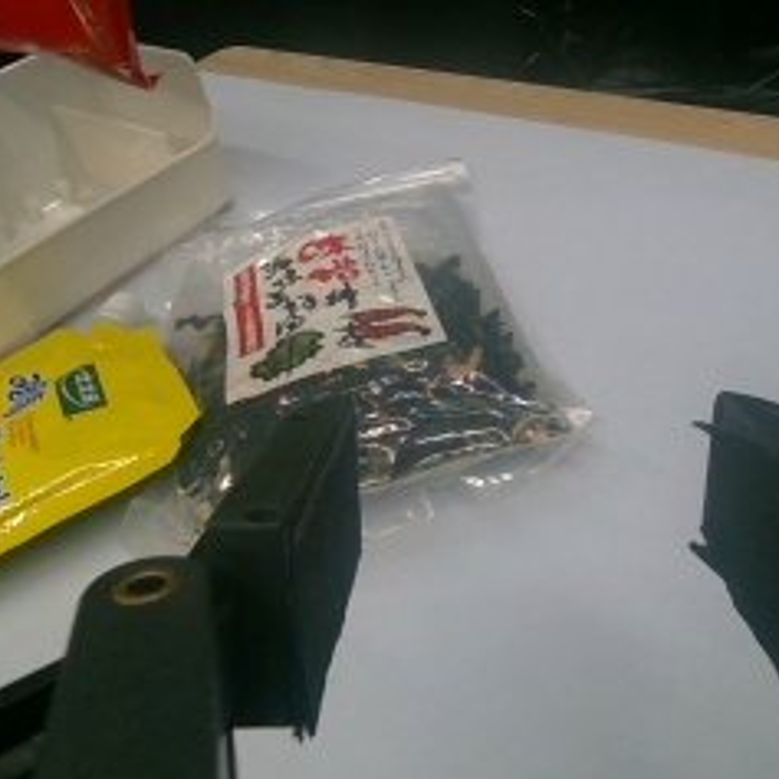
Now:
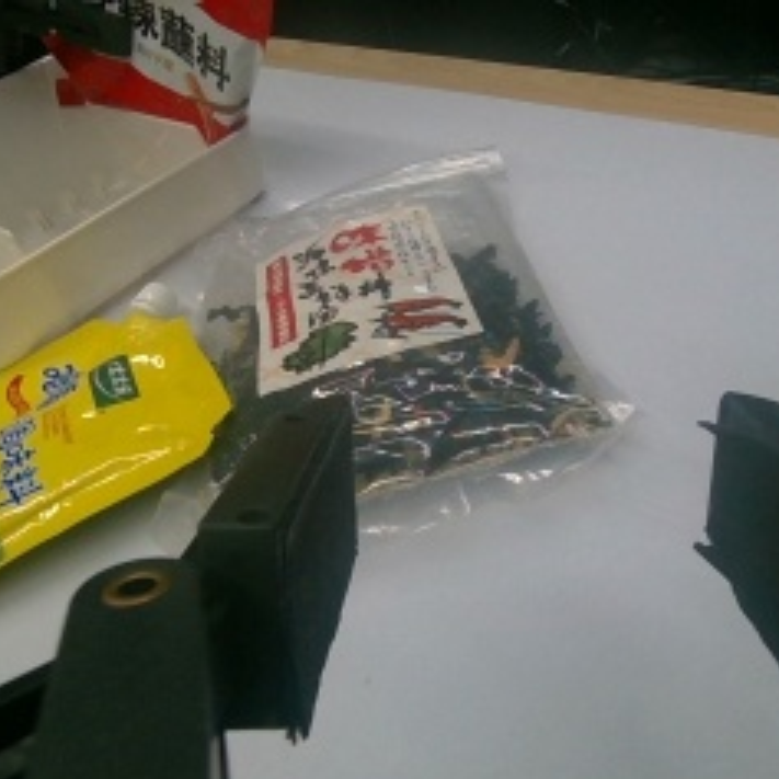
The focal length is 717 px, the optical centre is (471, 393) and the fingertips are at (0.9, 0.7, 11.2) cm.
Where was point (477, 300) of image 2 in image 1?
[441, 309]
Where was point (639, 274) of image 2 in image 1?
[597, 284]
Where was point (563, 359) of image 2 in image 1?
[524, 367]
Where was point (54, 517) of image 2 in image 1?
[21, 524]
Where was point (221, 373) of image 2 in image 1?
[189, 381]
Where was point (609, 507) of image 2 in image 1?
[569, 510]
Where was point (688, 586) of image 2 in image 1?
[655, 587]
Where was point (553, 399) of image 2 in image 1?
[514, 405]
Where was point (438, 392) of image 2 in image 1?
[403, 399]
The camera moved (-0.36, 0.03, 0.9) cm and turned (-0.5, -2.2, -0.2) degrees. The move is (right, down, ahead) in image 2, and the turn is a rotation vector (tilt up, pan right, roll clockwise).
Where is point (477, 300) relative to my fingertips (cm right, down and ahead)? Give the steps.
Same point in image 1: (441, 309)
Lens distortion: small
With the camera's turn undone = (441, 309) rotated by (0.5, 2.2, 0.2) degrees = (469, 303)
Parallax in x = 469 − 477 = -8 px, too small to triangulate
Estimated depth ≈ 32.9 cm
Right of the camera = (x − centre x) × depth / focal length = (477 − 471) × 32.9 / 717 = 0.3 cm
Down from the camera = (y − centre y) × depth / focal length = (300 − 393) × 32.9 / 717 = -4.3 cm
Offset = (right, down, depth) − fingertips = (0.3, -4.3, 32.9) − (0.9, 0.7, 11.2) = (-0.6, -5.0, 21.7) cm
If I closed now, would that point be between the fingertips? no
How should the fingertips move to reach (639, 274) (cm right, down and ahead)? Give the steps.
Same point in image 1: (597, 284)
Lens distortion: small, but the point shifts too little to triangulate reliably
Estimated depth ≈ 36.2 cm
Right of the camera = (x − centre x) × depth / focal length = (639 − 471) × 36.2 / 717 = 8.5 cm
Down from the camera = (y − centre y) × depth / focal length = (274 − 393) × 36.2 / 717 = -6.0 cm
Offset = (right, down, depth) − fingertips = (8.5, -6.0, 36.2) − (0.9, 0.7, 11.2) = (7.6, -6.7, 25.0) cm
If I closed now, would that point be between the fingertips? no
